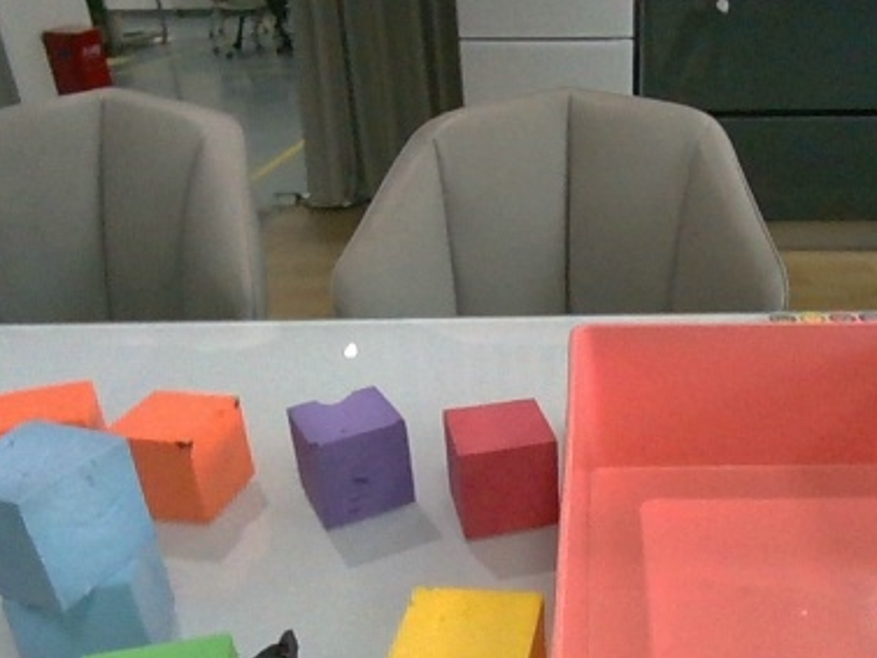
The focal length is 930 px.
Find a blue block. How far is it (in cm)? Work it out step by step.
Pixel: (43, 512)
Edge pixels: (8, 436), (87, 594)
Size in pixels = √((87 − 8)² + (594 − 436)²) = 177 px
True size ≈ 8.3 cm
Distance from the camera = focal length × true size ÷ size in pixels = 930 × 8.3 ÷ 177 = 43.6 cm
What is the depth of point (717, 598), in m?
0.518
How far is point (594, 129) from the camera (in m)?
1.062
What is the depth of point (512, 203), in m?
1.064
